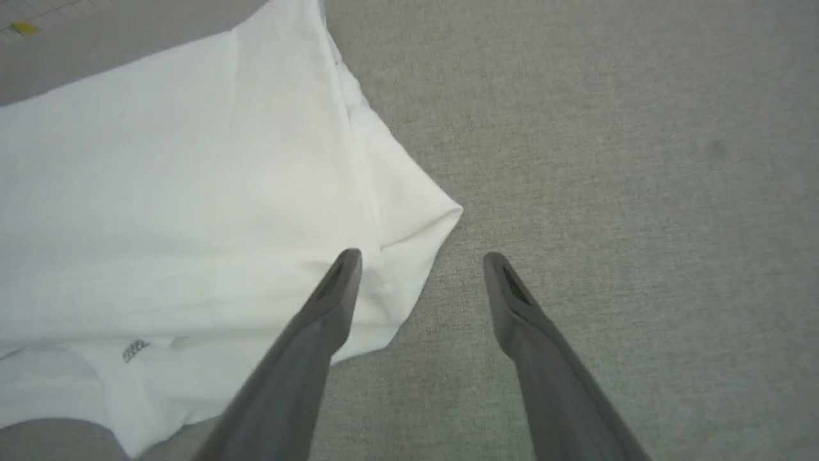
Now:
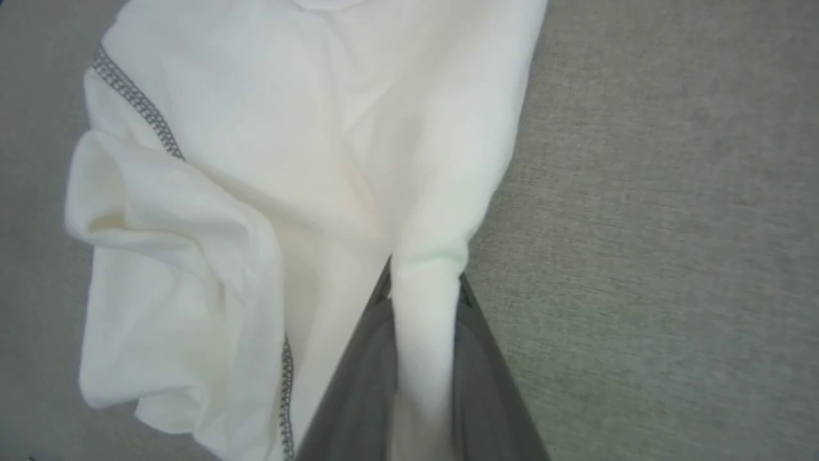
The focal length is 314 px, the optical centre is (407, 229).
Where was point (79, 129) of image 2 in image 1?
out of view
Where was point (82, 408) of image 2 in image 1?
out of view
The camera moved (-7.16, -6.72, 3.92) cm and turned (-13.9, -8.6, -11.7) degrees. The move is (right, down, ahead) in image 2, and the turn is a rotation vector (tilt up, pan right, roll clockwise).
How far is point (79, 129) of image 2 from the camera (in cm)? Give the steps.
In image 1: out of view, so can't triangulate
Estimated depth ~ 18.0 cm
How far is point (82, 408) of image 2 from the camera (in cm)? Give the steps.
In image 1: out of view, so can't triangulate
Estimated depth ~ 15.4 cm
